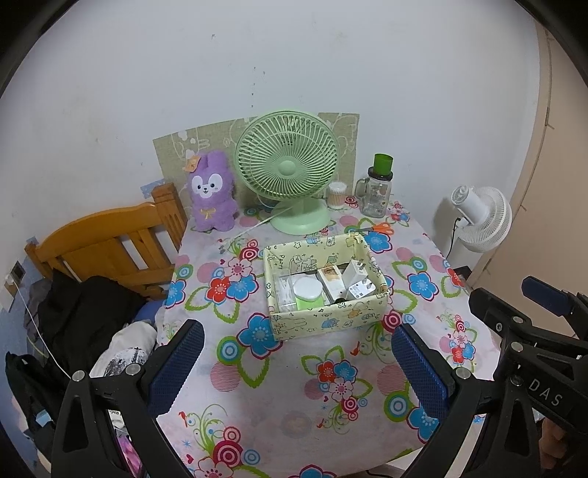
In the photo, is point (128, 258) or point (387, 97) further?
point (128, 258)

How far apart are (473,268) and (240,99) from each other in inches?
63.79

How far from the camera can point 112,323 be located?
579 mm

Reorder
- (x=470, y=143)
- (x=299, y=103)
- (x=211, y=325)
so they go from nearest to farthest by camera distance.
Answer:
(x=211, y=325)
(x=299, y=103)
(x=470, y=143)

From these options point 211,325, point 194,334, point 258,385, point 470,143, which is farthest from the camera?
point 470,143

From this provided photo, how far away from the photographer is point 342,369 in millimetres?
346

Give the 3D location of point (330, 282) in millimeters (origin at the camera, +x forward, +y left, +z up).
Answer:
(440, -66, -51)

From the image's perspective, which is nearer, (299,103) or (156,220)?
(299,103)

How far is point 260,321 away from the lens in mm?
418

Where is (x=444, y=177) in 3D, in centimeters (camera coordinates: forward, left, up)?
(73.4, -60.0, 32.3)

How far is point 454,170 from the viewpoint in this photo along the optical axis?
713 millimetres

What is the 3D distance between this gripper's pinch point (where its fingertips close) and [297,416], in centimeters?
27.0

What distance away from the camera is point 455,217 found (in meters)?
0.898

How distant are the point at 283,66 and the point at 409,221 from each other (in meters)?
0.571

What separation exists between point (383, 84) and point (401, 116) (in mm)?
124

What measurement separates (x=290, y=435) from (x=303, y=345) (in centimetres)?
16.4

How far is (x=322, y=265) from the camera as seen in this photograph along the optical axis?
1.545 ft

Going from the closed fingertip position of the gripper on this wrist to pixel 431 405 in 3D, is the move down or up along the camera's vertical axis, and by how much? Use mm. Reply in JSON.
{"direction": "down", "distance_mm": 24}

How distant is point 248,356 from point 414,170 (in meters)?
0.787

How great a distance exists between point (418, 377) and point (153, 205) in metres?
0.719

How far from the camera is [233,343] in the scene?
384 millimetres

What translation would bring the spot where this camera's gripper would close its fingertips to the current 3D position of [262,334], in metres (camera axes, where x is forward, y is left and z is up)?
(0.268, 0.063, -0.110)

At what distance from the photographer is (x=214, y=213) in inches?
22.47

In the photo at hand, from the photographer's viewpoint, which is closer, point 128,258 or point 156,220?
point 156,220

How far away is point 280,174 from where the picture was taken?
42.6cm

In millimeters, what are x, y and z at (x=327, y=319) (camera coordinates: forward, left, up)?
(347, -50, -100)

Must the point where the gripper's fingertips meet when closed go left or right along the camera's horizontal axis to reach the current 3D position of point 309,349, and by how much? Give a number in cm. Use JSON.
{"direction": "right", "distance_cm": 2.4}
